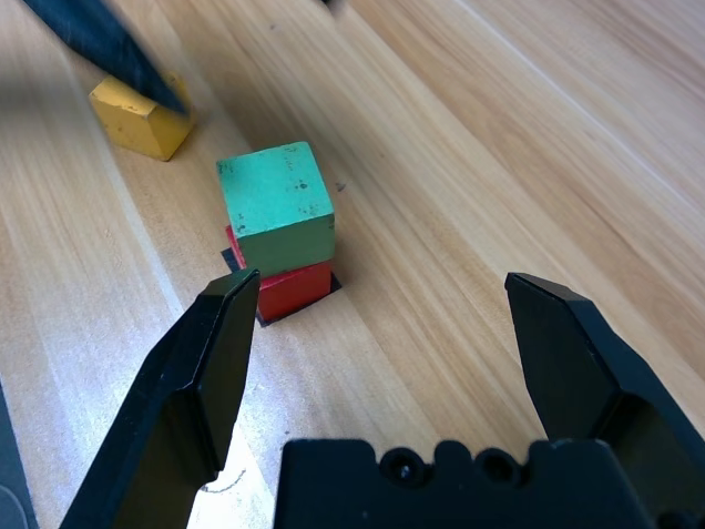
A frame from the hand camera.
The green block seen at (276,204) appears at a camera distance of 18.1 cm.
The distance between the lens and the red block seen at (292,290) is 22.2 cm.
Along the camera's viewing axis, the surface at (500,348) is 23.3 cm out.
